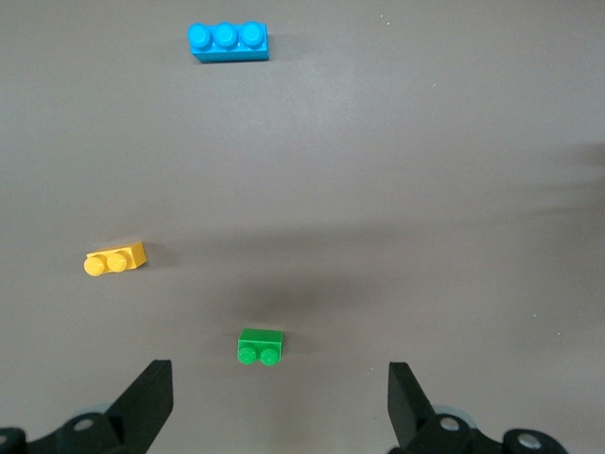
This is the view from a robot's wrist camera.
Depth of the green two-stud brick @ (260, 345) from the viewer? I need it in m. 0.528 m
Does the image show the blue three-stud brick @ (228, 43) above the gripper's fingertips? Yes
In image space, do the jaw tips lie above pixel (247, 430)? Yes
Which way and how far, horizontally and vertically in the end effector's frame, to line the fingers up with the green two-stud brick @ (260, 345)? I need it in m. 0.055 m left and 0.135 m down
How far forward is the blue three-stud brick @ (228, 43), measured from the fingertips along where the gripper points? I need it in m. 0.298 m
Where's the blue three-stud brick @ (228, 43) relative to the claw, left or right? Left
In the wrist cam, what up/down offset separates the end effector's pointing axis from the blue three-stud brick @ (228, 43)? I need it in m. 0.263 m up
